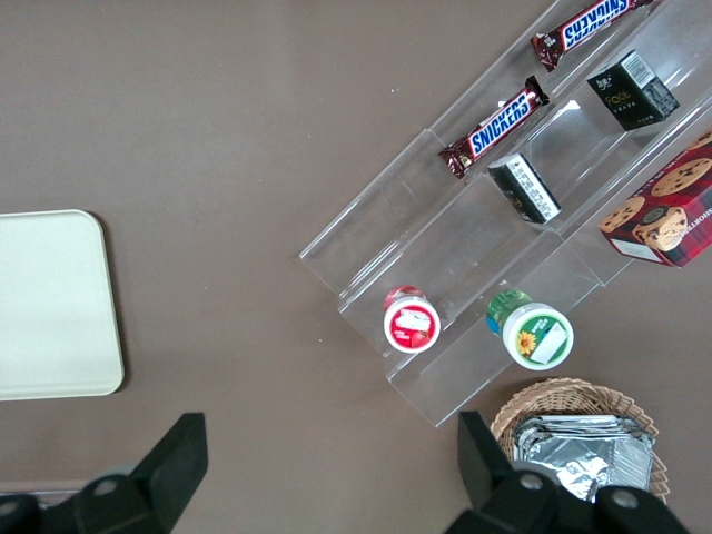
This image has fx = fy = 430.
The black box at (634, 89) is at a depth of 0.41 m.
